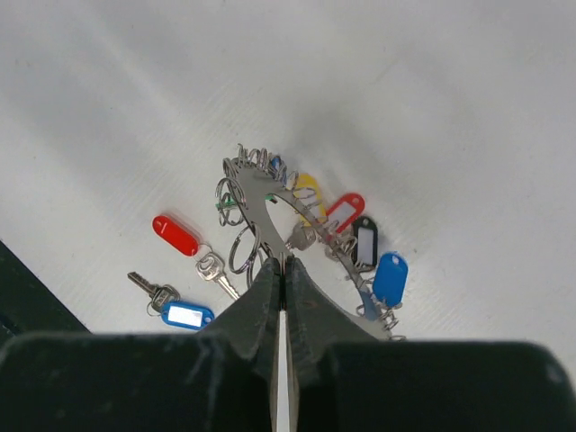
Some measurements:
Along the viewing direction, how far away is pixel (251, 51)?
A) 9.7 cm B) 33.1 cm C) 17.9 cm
B) 33.1 cm
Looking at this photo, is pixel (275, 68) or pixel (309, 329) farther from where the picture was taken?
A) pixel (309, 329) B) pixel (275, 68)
B) pixel (275, 68)
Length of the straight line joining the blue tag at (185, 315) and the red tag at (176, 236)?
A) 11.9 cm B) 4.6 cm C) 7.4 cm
C) 7.4 cm
